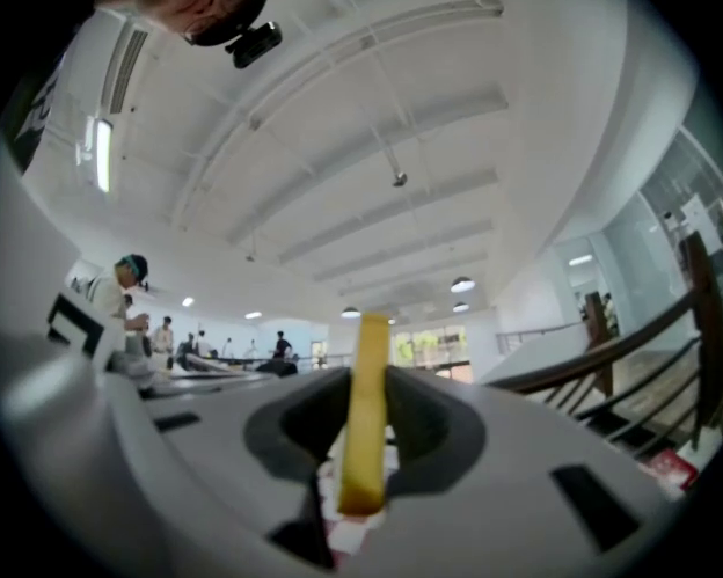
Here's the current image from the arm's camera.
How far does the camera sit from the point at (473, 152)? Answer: ~1.90 m
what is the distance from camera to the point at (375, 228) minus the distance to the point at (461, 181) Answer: ~1.10 m
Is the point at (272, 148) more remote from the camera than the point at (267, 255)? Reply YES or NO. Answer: NO
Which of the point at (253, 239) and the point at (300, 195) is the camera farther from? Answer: the point at (253, 239)
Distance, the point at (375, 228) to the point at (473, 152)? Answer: ~2.27 m
